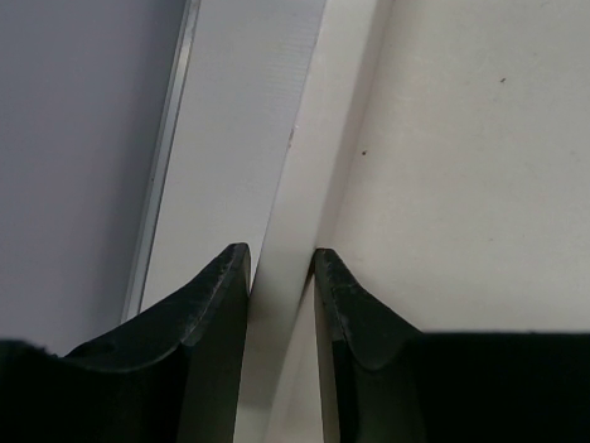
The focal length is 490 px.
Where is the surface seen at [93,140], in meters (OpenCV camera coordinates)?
(-0.160, -0.064, 0.391)

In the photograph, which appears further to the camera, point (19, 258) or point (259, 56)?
point (259, 56)

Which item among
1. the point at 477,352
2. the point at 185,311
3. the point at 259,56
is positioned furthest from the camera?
the point at 259,56

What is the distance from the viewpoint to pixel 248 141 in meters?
0.43

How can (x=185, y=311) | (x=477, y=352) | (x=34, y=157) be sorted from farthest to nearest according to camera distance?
(x=34, y=157), (x=185, y=311), (x=477, y=352)

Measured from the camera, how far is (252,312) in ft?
0.48

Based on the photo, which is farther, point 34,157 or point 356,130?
point 34,157

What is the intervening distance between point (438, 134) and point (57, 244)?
0.32m

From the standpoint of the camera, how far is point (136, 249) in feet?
1.51

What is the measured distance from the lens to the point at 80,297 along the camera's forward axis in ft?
1.38

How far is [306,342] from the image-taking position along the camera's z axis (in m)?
0.17

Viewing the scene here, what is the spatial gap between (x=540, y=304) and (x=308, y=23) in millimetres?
332

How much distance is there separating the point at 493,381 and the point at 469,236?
143 mm

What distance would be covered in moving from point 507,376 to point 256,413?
0.420ft

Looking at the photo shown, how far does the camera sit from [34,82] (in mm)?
320

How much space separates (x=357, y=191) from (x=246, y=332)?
0.06 metres

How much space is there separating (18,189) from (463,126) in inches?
11.53

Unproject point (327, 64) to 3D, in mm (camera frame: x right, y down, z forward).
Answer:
(10, -46, 143)

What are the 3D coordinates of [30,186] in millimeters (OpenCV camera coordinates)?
(-182, -25, 340)

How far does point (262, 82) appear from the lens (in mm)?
429

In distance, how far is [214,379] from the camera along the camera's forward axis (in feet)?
0.30

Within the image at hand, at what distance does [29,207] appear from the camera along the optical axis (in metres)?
0.34
